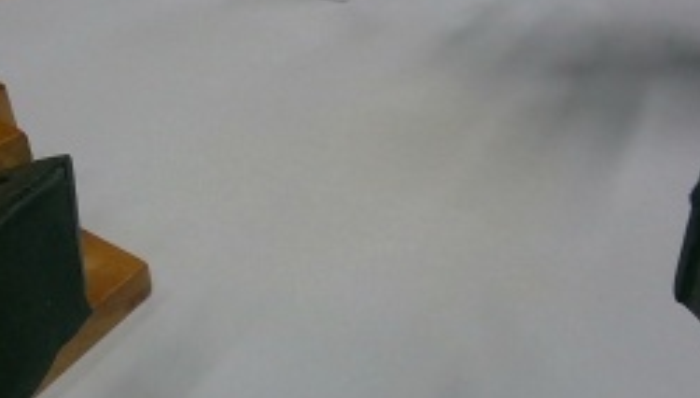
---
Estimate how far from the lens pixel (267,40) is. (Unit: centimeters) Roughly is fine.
roughly 39 cm
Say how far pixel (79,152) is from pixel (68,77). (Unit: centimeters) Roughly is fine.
roughly 8 cm
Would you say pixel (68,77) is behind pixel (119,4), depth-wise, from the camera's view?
no
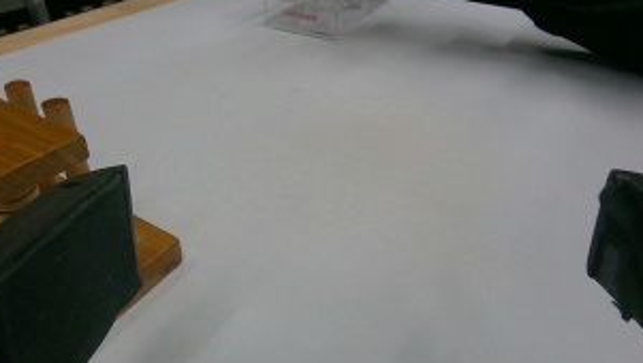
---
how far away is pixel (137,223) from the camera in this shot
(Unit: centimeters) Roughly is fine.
roughly 22 cm
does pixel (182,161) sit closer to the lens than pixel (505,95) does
yes
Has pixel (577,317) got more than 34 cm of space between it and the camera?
no
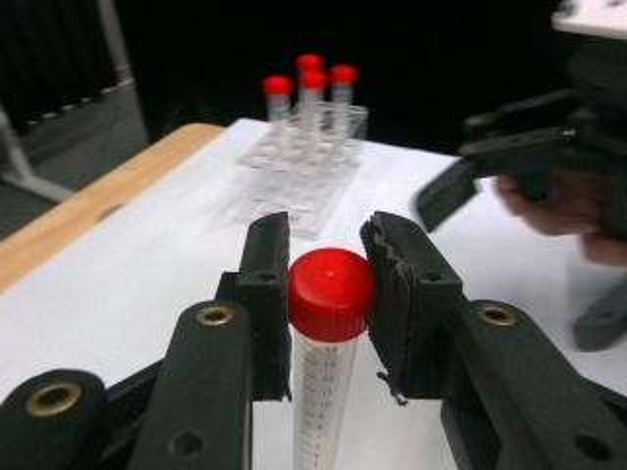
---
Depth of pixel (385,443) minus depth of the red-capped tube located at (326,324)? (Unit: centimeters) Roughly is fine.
roughly 17 cm
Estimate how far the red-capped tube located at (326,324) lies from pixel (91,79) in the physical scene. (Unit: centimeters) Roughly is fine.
roughly 266 cm
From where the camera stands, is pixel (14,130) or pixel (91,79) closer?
pixel (14,130)
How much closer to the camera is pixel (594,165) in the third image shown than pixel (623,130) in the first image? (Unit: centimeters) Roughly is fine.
11 cm
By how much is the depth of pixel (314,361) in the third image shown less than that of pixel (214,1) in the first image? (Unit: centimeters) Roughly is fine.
35 cm
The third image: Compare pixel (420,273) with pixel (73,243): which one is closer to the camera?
pixel (420,273)
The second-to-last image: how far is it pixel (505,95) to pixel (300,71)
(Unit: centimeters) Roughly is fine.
roughly 17 cm
